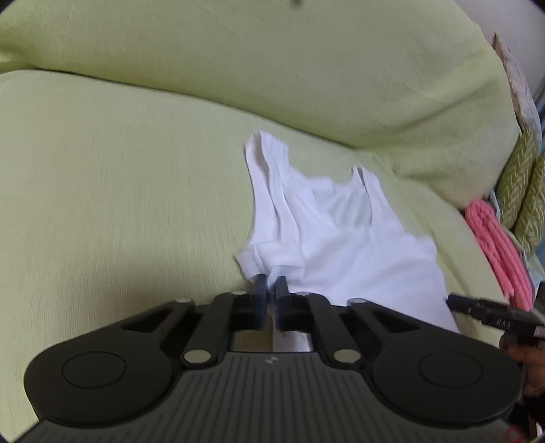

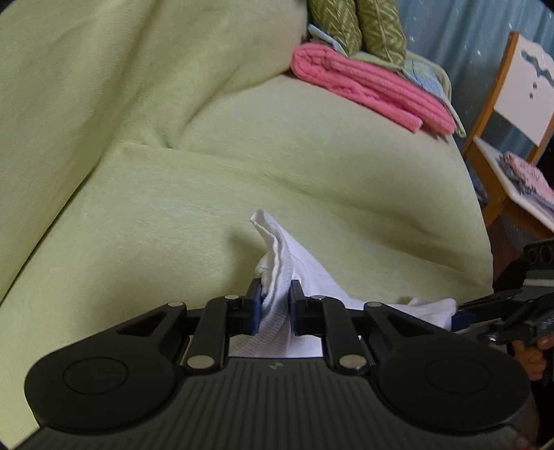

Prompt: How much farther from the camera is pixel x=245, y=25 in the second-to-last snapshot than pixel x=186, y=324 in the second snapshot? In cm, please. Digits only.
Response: 17.3

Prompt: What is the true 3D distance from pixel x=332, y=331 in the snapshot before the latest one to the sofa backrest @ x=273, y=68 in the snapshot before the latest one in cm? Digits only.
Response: 37.1

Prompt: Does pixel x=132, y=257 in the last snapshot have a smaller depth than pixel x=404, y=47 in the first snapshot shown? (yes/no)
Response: yes

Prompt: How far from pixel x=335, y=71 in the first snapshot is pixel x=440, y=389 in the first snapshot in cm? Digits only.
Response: 40.5

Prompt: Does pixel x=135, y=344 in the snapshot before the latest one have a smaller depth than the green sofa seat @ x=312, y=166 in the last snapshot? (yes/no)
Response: yes

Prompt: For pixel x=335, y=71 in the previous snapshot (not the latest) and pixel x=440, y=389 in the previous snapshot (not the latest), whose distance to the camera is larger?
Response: pixel x=335, y=71 in the previous snapshot (not the latest)

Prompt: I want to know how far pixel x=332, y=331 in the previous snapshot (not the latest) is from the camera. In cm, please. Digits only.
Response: 7.2

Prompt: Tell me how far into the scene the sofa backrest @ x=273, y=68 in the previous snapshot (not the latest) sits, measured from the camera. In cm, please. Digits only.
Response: 33.1

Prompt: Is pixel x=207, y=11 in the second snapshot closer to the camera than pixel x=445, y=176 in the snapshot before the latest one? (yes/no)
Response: yes

